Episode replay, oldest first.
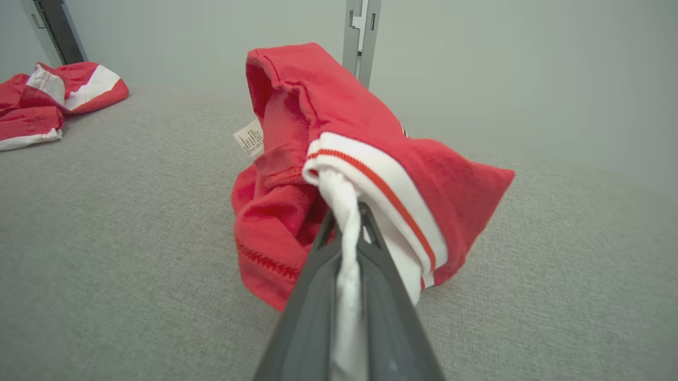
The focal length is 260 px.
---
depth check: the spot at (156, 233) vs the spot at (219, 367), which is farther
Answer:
the spot at (156, 233)
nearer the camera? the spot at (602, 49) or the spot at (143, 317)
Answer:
the spot at (143, 317)
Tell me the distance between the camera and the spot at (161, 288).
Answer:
about 18.0cm
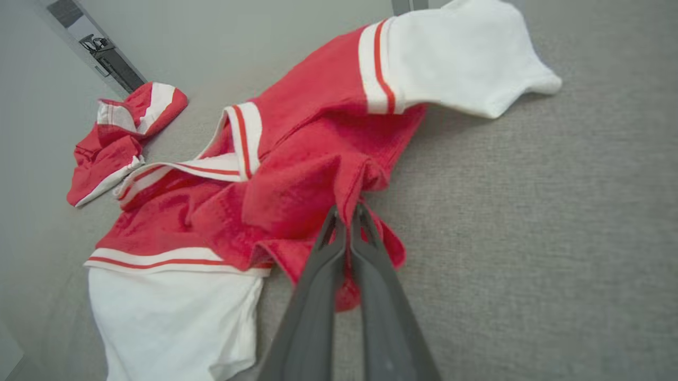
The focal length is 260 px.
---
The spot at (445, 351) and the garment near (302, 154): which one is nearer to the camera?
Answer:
the spot at (445, 351)
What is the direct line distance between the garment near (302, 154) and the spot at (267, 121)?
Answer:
about 4.4cm
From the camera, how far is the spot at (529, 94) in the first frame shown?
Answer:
about 60.2cm
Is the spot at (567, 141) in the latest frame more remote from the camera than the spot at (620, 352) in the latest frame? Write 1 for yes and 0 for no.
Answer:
1
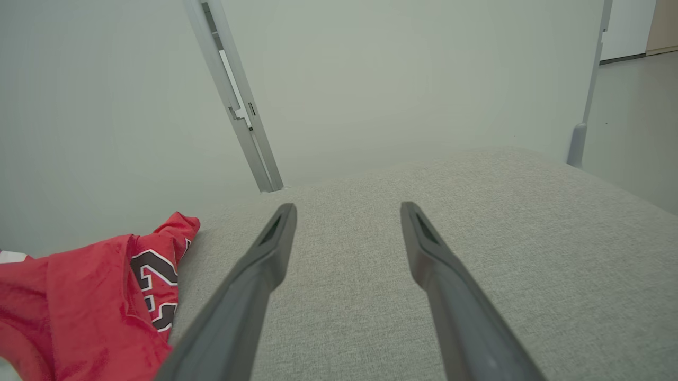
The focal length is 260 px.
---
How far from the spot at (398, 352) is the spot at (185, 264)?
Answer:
about 27.5cm
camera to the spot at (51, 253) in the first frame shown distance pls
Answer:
about 19.4cm
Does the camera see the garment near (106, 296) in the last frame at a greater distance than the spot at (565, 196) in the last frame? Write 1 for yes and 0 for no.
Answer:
0
